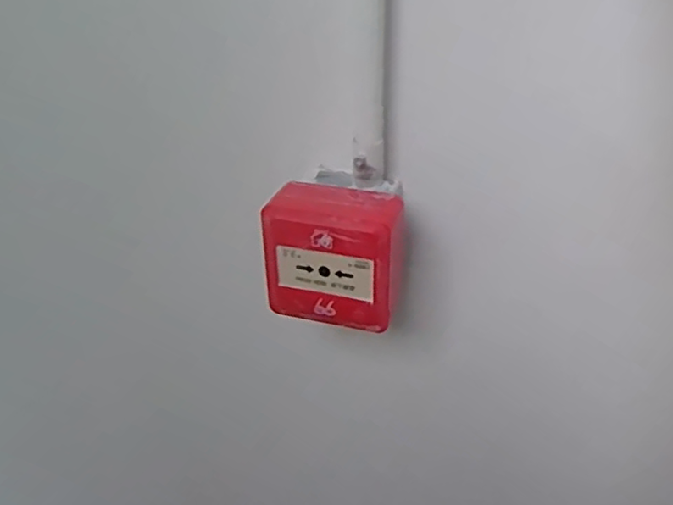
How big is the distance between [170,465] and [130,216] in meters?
0.314

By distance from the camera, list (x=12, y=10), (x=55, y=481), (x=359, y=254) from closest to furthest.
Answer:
(x=12, y=10)
(x=359, y=254)
(x=55, y=481)

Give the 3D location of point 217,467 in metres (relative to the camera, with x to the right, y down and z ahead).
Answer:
(-0.122, 0.221, 0.657)

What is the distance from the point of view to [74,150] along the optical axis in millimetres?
360

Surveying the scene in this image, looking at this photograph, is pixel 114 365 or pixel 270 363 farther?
pixel 270 363

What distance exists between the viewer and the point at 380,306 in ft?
1.413

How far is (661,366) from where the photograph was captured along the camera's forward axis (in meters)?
0.588

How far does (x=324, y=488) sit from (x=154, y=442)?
19.4 cm

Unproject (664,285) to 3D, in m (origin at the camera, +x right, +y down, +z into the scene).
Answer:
(0.290, 0.030, 0.564)

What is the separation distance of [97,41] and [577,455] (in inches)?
22.34

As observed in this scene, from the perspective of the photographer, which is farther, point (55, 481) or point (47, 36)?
point (55, 481)

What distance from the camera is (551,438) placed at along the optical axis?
638 millimetres

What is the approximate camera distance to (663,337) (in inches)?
22.87

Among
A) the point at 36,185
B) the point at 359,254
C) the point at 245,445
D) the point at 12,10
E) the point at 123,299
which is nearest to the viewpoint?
the point at 12,10

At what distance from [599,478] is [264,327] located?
1.183ft

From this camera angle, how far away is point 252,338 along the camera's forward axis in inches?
23.44

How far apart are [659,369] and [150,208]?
47.2 centimetres

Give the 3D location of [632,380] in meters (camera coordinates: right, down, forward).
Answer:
(0.278, 0.120, 0.600)

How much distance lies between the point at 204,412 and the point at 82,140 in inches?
13.54

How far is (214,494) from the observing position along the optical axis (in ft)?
2.186

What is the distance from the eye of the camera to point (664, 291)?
1.859ft

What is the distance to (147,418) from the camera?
601 mm

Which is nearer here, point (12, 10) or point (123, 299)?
point (12, 10)
